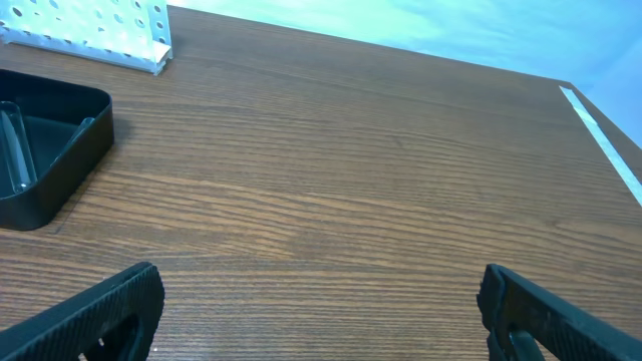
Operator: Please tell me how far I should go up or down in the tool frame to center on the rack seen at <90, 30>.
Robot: Up: 0.051 metres.
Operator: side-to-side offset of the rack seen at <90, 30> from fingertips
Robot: Left: 0.276 metres.
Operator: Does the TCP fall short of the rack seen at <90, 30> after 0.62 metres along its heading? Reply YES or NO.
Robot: NO.
